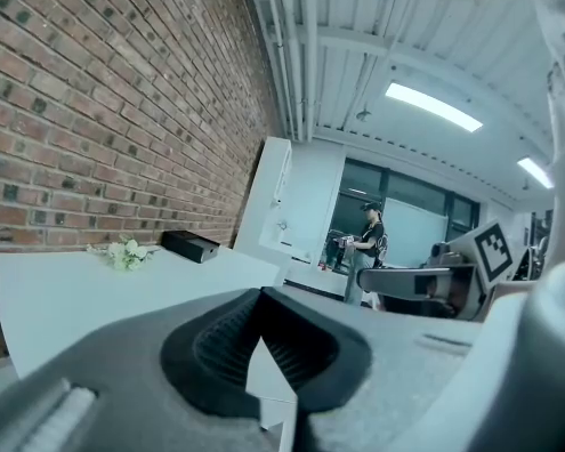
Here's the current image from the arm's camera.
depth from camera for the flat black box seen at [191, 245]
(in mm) Approximately 773mm
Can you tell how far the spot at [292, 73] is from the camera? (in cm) Approximately 135.2cm
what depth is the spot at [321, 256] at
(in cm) Approximately 296.3cm
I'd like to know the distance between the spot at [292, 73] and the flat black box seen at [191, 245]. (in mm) Approximately 1823mm
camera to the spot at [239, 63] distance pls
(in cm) Approximately 85.7cm
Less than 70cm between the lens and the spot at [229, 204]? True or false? False
